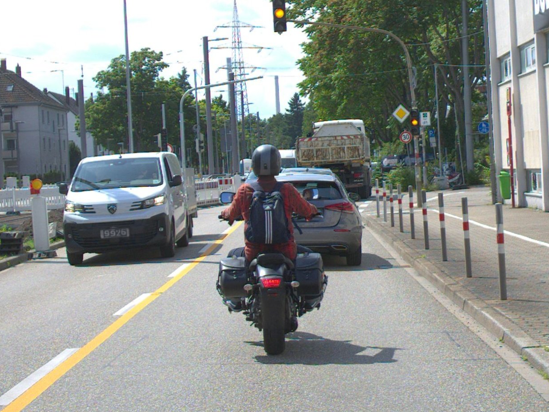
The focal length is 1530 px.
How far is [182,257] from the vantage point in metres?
27.1

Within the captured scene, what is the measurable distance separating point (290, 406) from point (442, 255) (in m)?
13.8

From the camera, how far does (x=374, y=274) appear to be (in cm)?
2153

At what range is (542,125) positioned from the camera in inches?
1535

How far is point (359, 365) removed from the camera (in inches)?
449

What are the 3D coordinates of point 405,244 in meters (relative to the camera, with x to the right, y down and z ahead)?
(2.39, 0.70, 27.86)

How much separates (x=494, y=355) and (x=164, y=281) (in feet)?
32.5

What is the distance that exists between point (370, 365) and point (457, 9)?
2579 inches

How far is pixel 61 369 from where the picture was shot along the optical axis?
453 inches

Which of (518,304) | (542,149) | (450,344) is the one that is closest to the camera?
(450,344)

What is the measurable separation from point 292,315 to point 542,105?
2856cm

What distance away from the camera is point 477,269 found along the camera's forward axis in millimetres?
19991

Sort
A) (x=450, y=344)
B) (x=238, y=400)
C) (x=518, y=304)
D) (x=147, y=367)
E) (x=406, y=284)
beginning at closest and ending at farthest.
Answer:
1. (x=238, y=400)
2. (x=147, y=367)
3. (x=450, y=344)
4. (x=518, y=304)
5. (x=406, y=284)

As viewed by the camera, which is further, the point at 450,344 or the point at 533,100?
the point at 533,100

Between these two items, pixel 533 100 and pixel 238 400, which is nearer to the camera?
pixel 238 400

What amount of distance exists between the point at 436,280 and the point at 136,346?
8.12m

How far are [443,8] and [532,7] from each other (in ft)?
118

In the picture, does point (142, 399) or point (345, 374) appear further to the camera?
point (345, 374)

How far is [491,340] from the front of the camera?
13020 mm

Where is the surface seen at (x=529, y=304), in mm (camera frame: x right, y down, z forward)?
(2504, 960, 15007)

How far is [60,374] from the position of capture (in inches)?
438

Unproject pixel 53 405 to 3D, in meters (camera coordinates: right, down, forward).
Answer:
(-1.39, 1.25, 9.73)

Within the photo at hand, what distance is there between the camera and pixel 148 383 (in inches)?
418
